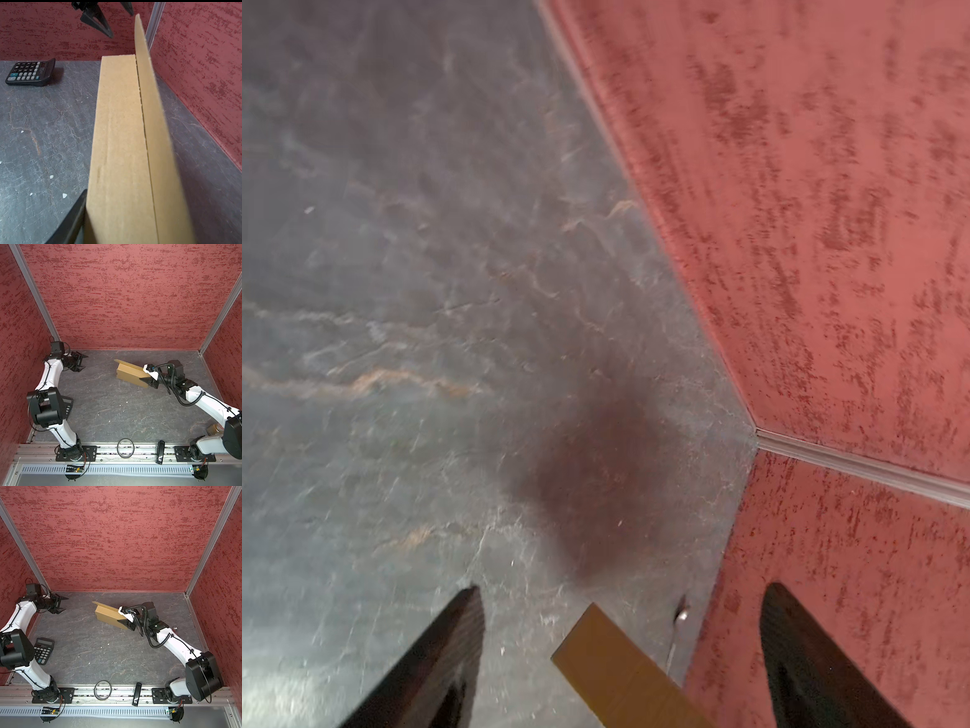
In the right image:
Straight-line range from the fingertips to the box at pixel (630, 683): 19.7cm.
